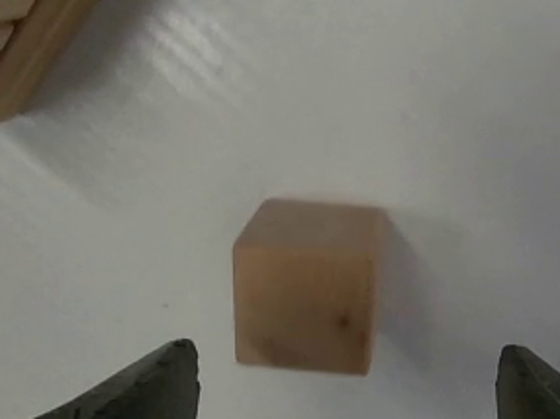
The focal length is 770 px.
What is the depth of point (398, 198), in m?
0.183
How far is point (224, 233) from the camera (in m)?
0.191
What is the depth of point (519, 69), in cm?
16.8
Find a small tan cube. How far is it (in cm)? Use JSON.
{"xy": [306, 286], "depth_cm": 16.1}
